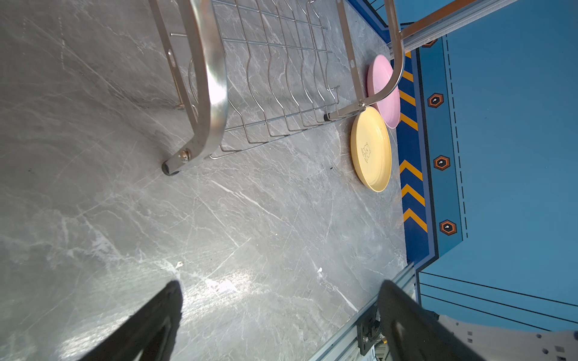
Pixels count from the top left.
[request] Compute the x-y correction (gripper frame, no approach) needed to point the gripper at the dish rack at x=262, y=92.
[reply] left by 2.6cm, then up by 5.8cm
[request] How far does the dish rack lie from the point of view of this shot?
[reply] about 30.8cm
